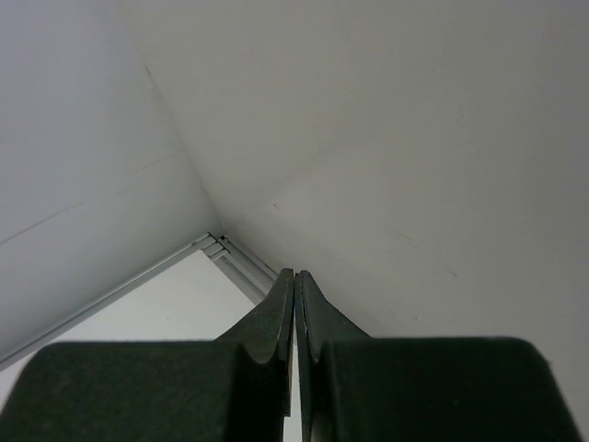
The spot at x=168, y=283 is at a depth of 61.0 centimeters.
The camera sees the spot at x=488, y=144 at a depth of 18.6 centimeters.
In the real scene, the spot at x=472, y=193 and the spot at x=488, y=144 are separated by 3.4 centimeters, point to point.
